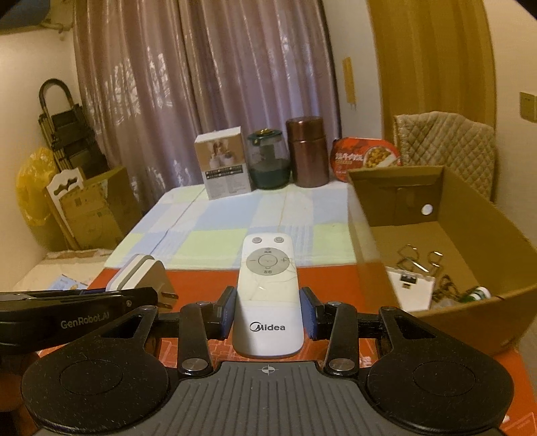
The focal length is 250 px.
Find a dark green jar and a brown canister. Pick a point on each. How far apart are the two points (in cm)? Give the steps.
Dark green jar: at (268, 161), depth ≈ 69.5 cm
Brown canister: at (307, 151), depth ≈ 65.9 cm
Offset in the image plane ≈ 10.7 cm
Depth offset = 69.5 - 65.9 = 3.6 cm
Distance = √(offset in the image plane² + depth offset²) = √(10.7² + 3.6²) = 11.3 cm
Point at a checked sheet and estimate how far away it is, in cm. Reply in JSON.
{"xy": [235, 215], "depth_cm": 63.9}
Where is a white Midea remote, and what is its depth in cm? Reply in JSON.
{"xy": [268, 288], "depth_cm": 14.3}
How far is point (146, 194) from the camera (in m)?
1.86
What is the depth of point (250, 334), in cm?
12.1
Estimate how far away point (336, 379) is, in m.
0.05
